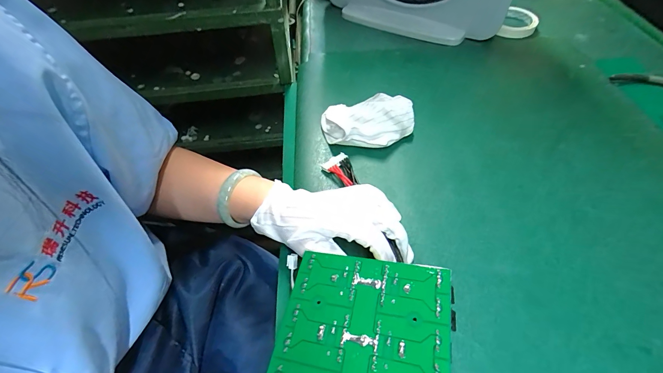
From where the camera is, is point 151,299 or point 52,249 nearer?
point 52,249

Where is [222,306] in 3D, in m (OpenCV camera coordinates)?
(-0.132, 0.146, 0.373)

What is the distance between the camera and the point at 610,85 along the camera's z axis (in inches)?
18.96

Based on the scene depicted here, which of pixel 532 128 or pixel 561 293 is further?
pixel 532 128

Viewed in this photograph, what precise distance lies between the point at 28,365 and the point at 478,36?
0.734m

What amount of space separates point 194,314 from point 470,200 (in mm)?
356

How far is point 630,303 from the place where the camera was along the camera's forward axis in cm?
29.6

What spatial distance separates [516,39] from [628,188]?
13.60 inches

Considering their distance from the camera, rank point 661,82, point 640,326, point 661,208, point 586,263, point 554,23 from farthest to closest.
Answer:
point 554,23
point 661,82
point 661,208
point 586,263
point 640,326

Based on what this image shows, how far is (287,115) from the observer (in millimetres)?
468

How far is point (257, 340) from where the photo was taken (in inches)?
13.65

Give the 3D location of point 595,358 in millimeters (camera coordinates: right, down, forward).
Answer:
(232, 151, 270)

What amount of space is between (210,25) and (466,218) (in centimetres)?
42.1

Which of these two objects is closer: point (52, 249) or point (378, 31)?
point (52, 249)

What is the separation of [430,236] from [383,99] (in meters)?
0.215

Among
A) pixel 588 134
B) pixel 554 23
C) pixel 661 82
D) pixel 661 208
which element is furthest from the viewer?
pixel 554 23

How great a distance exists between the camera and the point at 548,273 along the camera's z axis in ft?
1.037

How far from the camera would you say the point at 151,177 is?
1.070 feet

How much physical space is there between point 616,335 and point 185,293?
0.445m

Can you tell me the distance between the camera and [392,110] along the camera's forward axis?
42.5cm

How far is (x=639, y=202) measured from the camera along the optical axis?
0.367 meters

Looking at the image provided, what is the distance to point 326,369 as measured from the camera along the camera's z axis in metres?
0.226

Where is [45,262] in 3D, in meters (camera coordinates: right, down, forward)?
(-0.187, 0.050, 0.200)
